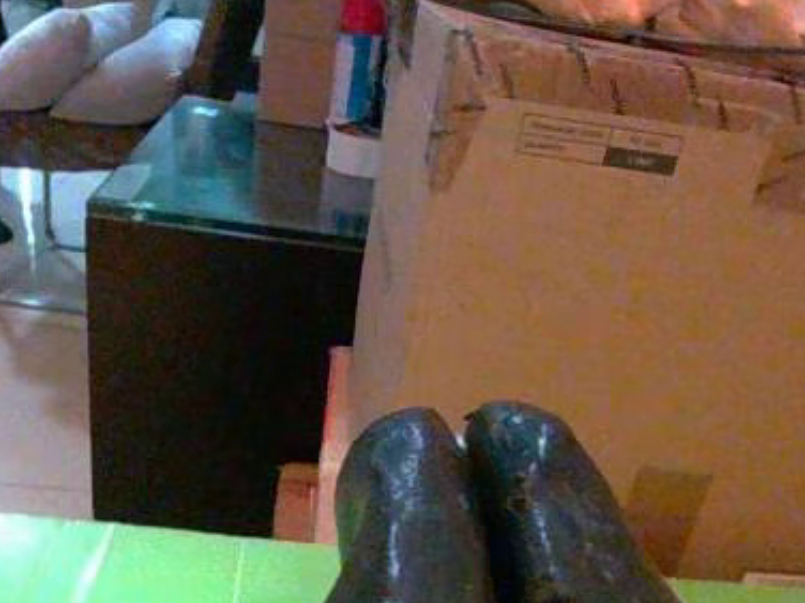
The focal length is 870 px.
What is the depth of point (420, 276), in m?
0.41
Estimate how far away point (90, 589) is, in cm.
38.5
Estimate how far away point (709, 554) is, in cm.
50.0
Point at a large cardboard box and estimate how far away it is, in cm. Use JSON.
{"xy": [754, 276], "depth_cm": 41.6}
